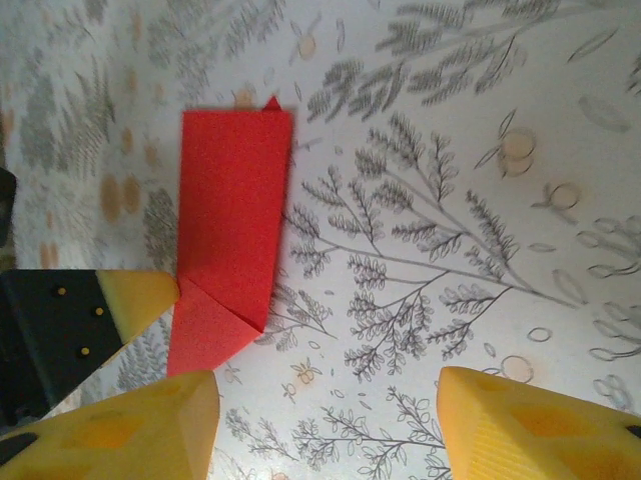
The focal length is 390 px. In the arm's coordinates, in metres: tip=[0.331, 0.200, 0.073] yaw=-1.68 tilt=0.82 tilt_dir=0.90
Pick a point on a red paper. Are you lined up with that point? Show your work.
Red paper: at (234, 150)
Where the gripper would land, going straight down: (441, 333)
Gap right in the image ≈ -0.111 m
Gap up in the image ≈ 0.078 m
Image right, in the arm's axes = (cos(yaw), sin(yaw)) = (cos(-1.68), sin(-1.68)) = (-0.109, -0.994)
Image up, in the arm's axes = (-sin(yaw), cos(yaw)) = (0.994, -0.109)
Move = gap right · image right + gap up · image up = -0.111 · (-0.109, -0.994) + 0.078 · (0.994, -0.109) = (0.090, 0.102) m
Target = tip + move = (0.331, 0.200) + (0.090, 0.102) = (0.421, 0.302) m
Distance to move = √(0.090² + 0.102²) = 0.136 m
Lined up (within 0.02 m)? 0.136 ≥ 0.02, so no
